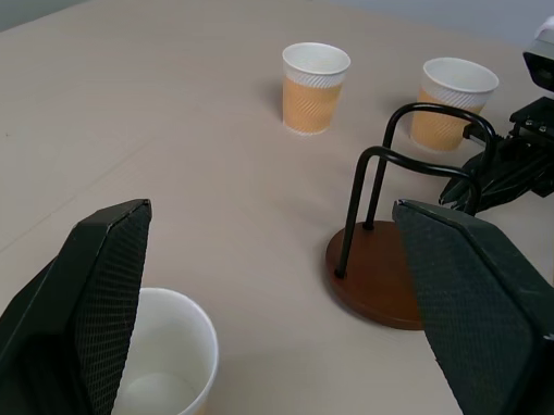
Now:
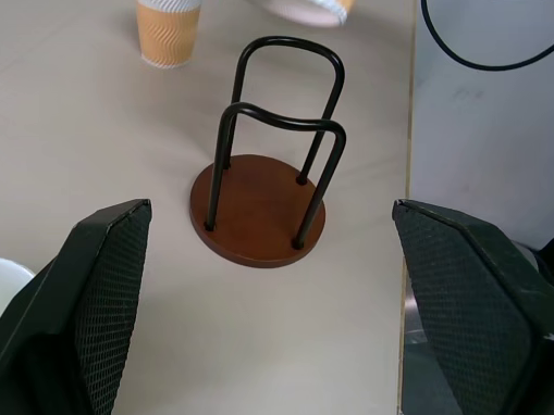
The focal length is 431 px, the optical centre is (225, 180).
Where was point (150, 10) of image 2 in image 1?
[297, 85]
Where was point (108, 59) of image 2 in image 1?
[253, 124]
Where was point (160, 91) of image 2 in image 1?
[299, 157]
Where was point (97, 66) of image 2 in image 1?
[243, 130]
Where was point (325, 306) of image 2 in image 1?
hidden
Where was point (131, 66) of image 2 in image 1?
[273, 132]
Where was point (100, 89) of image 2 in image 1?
[245, 151]
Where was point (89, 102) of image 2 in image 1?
[236, 162]
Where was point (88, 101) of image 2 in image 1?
[235, 161]
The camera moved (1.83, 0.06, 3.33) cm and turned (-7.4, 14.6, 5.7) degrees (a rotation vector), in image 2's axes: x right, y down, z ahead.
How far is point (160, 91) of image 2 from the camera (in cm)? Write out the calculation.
In image 1: (299, 157)
Lens distortion: small
Corrected for the turn = (299, 157) rotated by (7.4, -14.6, -5.7) degrees = (183, 99)
Parallax in x = 183 − 160 = 23 px
Pixels from centre = 183 − 225 = -42 px
Depth = (focal length × move right − pixels from centre × move ahead) ÷ parallax = (431 × 1.83 − (-42) × 3.33) ÷ 23 = (788.73 − (-139.86)) ÷ 23 = 928.59 ÷ 23 = 40.4 cm
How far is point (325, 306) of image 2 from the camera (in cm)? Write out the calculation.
In image 1: hidden, so can't triangulate
Depth ≈ 26.9 cm
